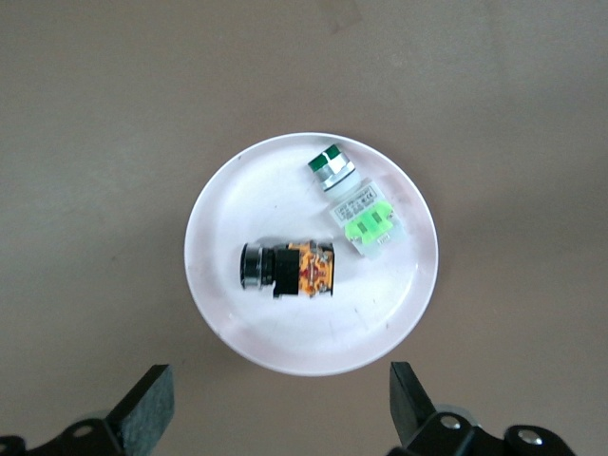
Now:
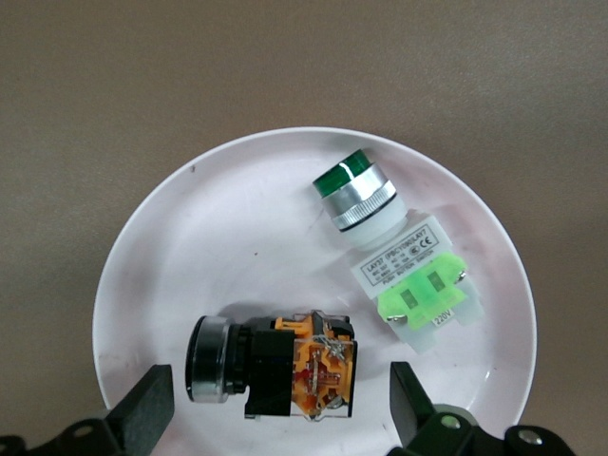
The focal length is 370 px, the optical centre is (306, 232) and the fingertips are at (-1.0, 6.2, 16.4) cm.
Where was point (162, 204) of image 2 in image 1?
[221, 179]
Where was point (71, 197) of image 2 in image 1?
[165, 176]
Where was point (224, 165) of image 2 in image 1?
[256, 155]
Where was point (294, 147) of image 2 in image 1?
[297, 143]
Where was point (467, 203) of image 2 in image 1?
[397, 173]
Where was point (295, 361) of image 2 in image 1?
[300, 265]
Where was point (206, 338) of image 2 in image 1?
[250, 255]
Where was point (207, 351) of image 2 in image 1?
[251, 261]
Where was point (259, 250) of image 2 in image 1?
[278, 204]
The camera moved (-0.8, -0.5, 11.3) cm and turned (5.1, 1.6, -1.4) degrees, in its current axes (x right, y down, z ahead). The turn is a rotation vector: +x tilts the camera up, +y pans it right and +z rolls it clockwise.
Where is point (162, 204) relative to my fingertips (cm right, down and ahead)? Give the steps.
In image 1: (221, 179)
Lens distortion: small
With the camera's turn undone = (221, 179) rotated by (-5.1, -1.6, 1.4) degrees = (212, 210)
Parallax in x = 212 − 162 = 50 px
Pixels from centre = 212 − 306 = -94 px
Depth = (focal length × move right − pixels from centre × move ahead) ÷ parallax = (370 × (-0.8) − (-94) × 11.3) ÷ 50 = (-296 − (-1062.2)) ÷ 50 = 766.2 ÷ 50 = 15.3 cm
Right of the camera = (x − centre x) × depth ÷ focal length = (162 − 306) × 15.3 ÷ 370 = -6.0 cm
Down from the camera = (y − centre y) × depth ÷ focal length = (204 − 232) × 15.3 ÷ 370 = -1.2 cm
From the fingertips = (right, down, depth) − fingertips = (-6.0, -1.2, 15.3) − (-1.0, 6.2, 16.4) = (-5.0, -7.4, -1.1) cm
Would closing now pinch that exact spot? no
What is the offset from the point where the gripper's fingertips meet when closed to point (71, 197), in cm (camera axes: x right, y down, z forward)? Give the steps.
In image 1: (165, 176)
Lens distortion: small
With the camera's turn undone = (165, 176) rotated by (-5.1, -1.6, 1.4) degrees = (156, 205)
Parallax in x = 156 − 71 = 85 px
Pixels from centre = 156 − 306 = -150 px
Depth = (focal length × move right − pixels from centre × move ahead) ÷ parallax = (370 × (-0.8) − (-150) × 11.3) ÷ 85 = (-296 − (-1695)) ÷ 85 = 1399 ÷ 85 = 16.5 cm
Right of the camera = (x − centre x) × depth ÷ focal length = (71 − 306) × 16.5 ÷ 370 = -10.5 cm
Down from the camera = (y − centre y) × depth ÷ focal length = (197 − 232) × 16.5 ÷ 370 = -1.6 cm
From the fingertips = (right, down, depth) − fingertips = (-10.5, -1.6, 16.5) − (-1.0, 6.2, 16.4) = (-9.5, -7.8, 0.1) cm
Would closing now pinch that exact spot? no
